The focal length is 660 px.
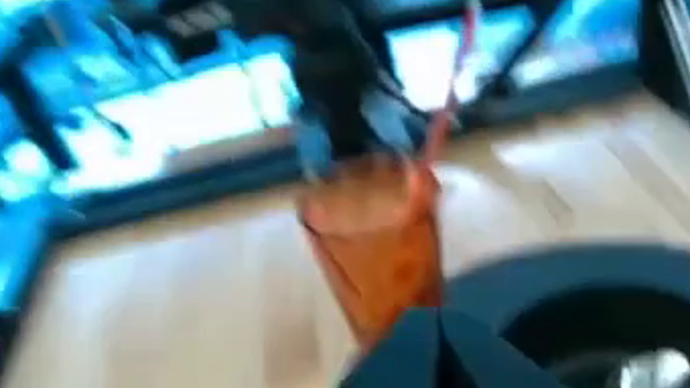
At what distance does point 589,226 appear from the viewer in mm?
603

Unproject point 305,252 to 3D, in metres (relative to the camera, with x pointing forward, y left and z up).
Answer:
(0.652, 0.038, -0.059)

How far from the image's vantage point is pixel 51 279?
2.318 feet

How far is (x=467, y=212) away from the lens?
0.660 metres

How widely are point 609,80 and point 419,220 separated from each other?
1.570 feet

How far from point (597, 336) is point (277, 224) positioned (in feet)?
1.178

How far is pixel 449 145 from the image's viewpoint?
782 mm

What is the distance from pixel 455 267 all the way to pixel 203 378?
0.240m

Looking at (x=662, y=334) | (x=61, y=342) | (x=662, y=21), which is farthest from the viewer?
(x=662, y=21)

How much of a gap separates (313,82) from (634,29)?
0.377 m

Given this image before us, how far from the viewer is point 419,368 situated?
7.9cm

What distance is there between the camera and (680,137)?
0.695m

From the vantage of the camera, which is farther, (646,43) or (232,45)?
(646,43)

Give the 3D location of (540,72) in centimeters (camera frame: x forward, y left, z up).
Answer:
(84.9, -25.4, 15.7)

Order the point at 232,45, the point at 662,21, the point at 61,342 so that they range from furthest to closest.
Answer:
the point at 662,21, the point at 61,342, the point at 232,45

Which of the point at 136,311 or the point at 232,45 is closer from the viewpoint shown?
the point at 232,45

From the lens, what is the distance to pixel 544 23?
2.563 ft

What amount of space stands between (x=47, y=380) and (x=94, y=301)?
0.102 metres

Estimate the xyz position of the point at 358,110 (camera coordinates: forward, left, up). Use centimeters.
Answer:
(72.2, -1.5, 9.0)

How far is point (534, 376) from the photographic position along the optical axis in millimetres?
75

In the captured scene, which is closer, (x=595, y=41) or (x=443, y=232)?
(x=443, y=232)

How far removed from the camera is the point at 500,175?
705 mm

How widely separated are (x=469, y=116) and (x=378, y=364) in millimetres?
734
